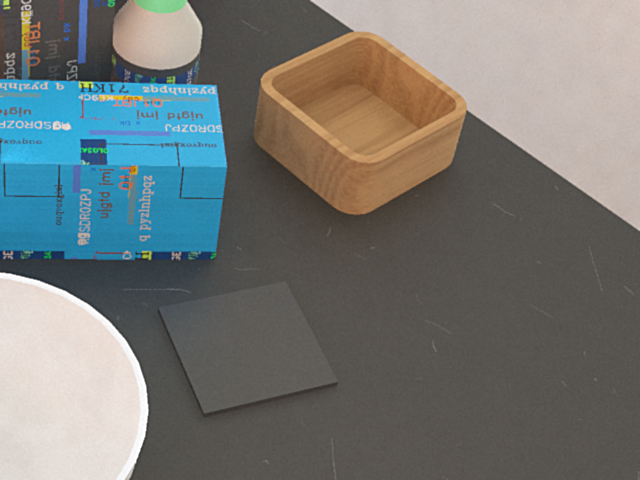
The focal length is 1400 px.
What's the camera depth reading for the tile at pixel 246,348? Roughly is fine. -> 0.73 metres
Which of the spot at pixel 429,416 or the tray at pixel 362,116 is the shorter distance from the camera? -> The spot at pixel 429,416
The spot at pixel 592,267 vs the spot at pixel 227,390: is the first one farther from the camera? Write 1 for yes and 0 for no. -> 1
